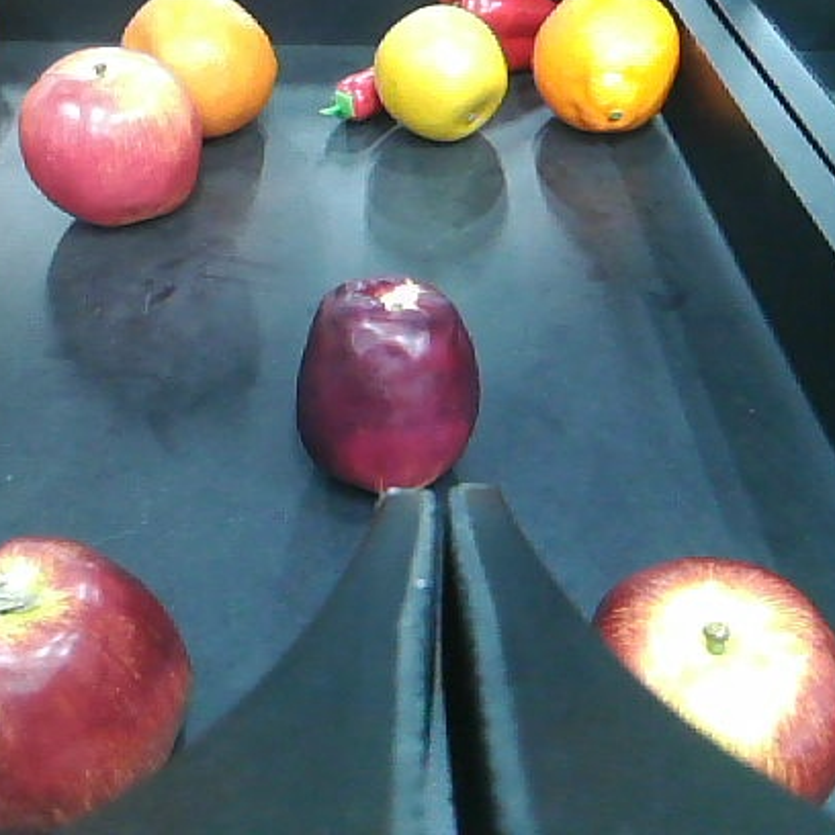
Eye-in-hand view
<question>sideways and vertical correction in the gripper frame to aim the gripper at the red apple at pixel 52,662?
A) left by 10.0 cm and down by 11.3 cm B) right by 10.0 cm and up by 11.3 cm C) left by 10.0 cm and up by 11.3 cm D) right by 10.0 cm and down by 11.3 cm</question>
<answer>A</answer>
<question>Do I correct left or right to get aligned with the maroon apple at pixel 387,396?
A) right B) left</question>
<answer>B</answer>
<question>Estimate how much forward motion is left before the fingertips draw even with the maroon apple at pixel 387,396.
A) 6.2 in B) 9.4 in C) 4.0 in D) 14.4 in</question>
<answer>B</answer>
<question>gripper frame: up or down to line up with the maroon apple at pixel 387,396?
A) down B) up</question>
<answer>A</answer>
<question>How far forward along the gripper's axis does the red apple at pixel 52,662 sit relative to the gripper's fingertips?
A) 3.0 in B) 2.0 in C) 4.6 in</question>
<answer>C</answer>
